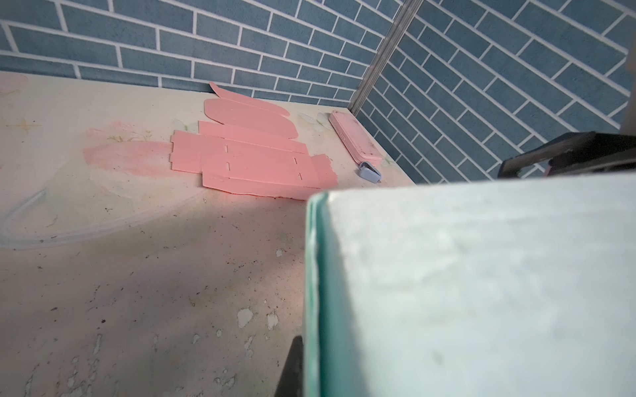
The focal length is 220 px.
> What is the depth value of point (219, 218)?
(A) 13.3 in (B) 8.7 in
A
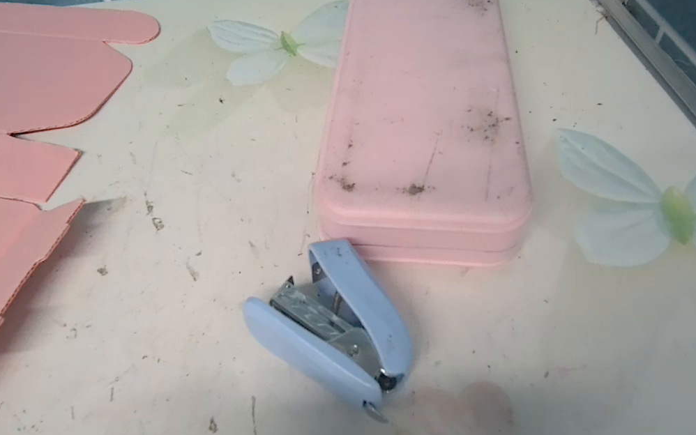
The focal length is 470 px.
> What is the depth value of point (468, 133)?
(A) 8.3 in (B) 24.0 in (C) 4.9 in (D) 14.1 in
A
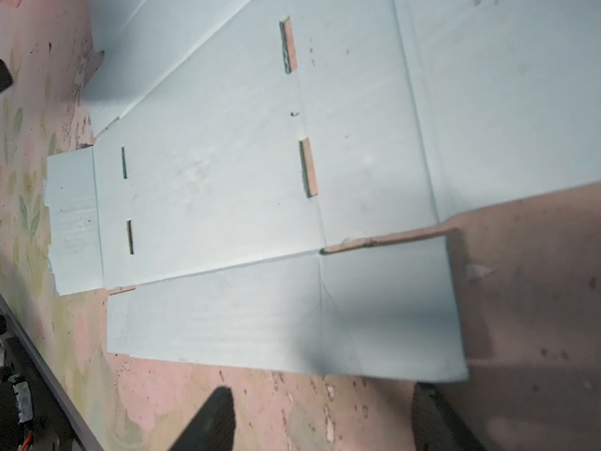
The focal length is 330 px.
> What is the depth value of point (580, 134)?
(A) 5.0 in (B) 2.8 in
B
